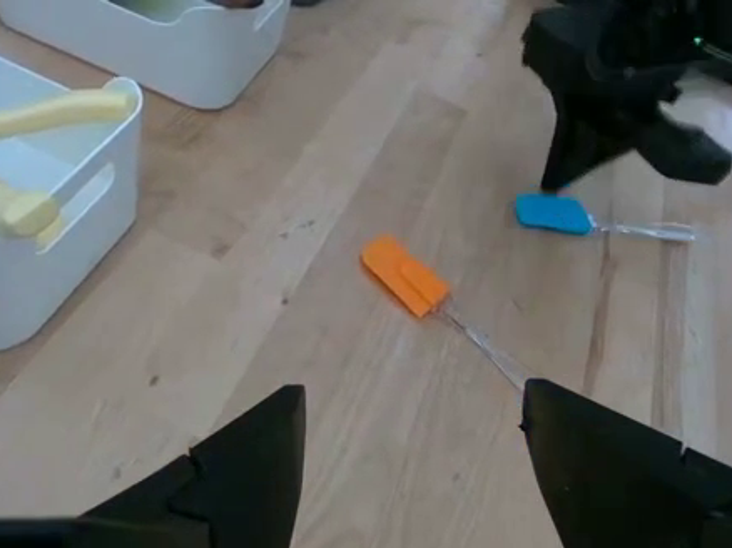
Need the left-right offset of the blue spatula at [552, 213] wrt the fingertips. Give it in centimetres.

Approximately 13.2 cm right.

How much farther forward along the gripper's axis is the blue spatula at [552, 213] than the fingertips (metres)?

0.308 m forward.

